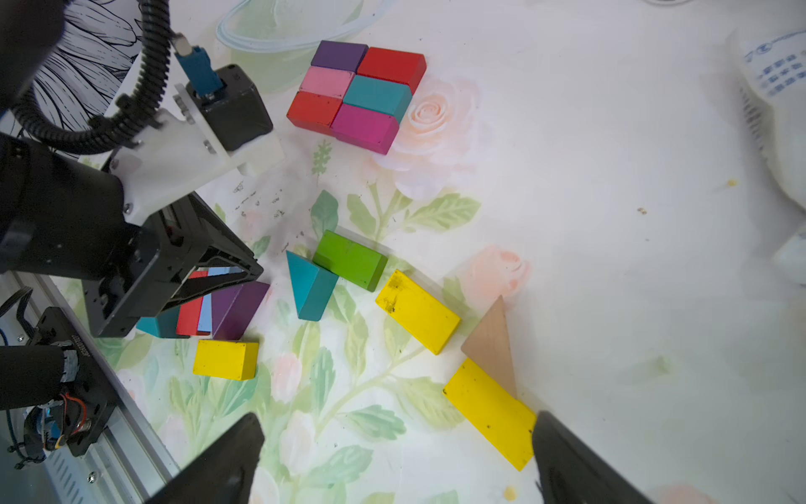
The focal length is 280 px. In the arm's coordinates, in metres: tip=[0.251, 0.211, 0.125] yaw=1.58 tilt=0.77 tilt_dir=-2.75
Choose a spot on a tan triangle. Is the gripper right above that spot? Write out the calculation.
Tan triangle: at (485, 347)
Where the gripper would land: (449, 382)
Error right in the image ≈ 0.025 m
Error up in the image ≈ 0.022 m
Image right, in the arm's axes = (cos(yaw), sin(yaw)) = (cos(1.58), sin(1.58)) = (-0.009, 1.000)
Image up, in the arm's axes = (-sin(yaw), cos(yaw)) = (-1.000, -0.009)
Move = error right × image right + error up × image up = 0.025 × (-0.009, 1.000) + 0.022 × (-1.000, -0.009) = (-0.022, 0.025) m
Target = tip + move = (0.251, 0.211) + (-0.022, 0.025) = (0.229, 0.236) m
Distance to move = √((-0.022)² + 0.025²) = 0.033 m
Lined up (within 0.02 m)? 0.033 ≥ 0.02, so no
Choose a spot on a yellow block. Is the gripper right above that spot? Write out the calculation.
Yellow block: at (404, 300)
Where the gripper would land: (449, 382)
Error right in the image ≈ -0.032 m
Error up in the image ≈ 0.052 m
Image right, in the arm's axes = (cos(yaw), sin(yaw)) = (cos(1.58), sin(1.58)) = (-0.009, 1.000)
Image up, in the arm's axes = (-sin(yaw), cos(yaw)) = (-1.000, -0.009)
Move = error right × image right + error up × image up = -0.032 × (-0.009, 1.000) + 0.052 × (-1.000, -0.009) = (-0.052, -0.032) m
Target = tip + move = (0.251, 0.211) + (-0.052, -0.032) = (0.199, 0.179) m
Distance to move = √((-0.052)² + (-0.032)²) = 0.061 m
Lined up (within 0.02 m)? 0.061 ≥ 0.02, so no
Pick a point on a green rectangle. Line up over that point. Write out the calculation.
Green rectangle: at (342, 256)
Where the gripper would land: (449, 382)
Error right in the image ≈ -0.085 m
Error up in the image ≈ 0.088 m
Image right, in the arm's axes = (cos(yaw), sin(yaw)) = (cos(1.58), sin(1.58)) = (-0.009, 1.000)
Image up, in the arm's axes = (-sin(yaw), cos(yaw)) = (-1.000, -0.009)
Move = error right × image right + error up × image up = -0.085 × (-0.009, 1.000) + 0.088 × (-1.000, -0.009) = (-0.087, -0.086) m
Target = tip + move = (0.251, 0.211) + (-0.087, -0.086) = (0.164, 0.125) m
Distance to move = √((-0.087)² + (-0.086)²) = 0.122 m
Already lined up (within 0.02 m)? 0.122 ≥ 0.02, so no
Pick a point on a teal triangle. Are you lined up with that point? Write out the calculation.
Teal triangle: at (303, 270)
Where the gripper would land: (449, 382)
Error right in the image ≈ -0.111 m
Error up in the image ≈ 0.075 m
Image right, in the arm's axes = (cos(yaw), sin(yaw)) = (cos(1.58), sin(1.58)) = (-0.009, 1.000)
Image up, in the arm's axes = (-sin(yaw), cos(yaw)) = (-1.000, -0.009)
Move = error right × image right + error up × image up = -0.111 × (-0.009, 1.000) + 0.075 × (-1.000, -0.009) = (-0.074, -0.112) m
Target = tip + move = (0.251, 0.211) + (-0.074, -0.112) = (0.177, 0.099) m
Distance to move = √((-0.074)² + (-0.112)²) = 0.134 m
Lined up (within 0.02 m)? 0.134 ≥ 0.02, so no
